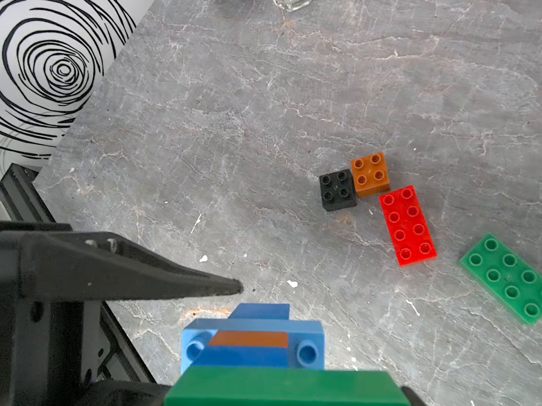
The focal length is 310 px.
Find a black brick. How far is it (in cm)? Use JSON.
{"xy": [338, 189], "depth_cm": 30.9}
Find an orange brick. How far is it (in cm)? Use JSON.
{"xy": [370, 173], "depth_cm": 30.1}
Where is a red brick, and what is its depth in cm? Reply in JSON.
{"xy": [408, 225], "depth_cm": 27.7}
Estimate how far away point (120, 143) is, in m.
0.472
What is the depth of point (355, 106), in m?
0.342
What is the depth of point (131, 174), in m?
0.449
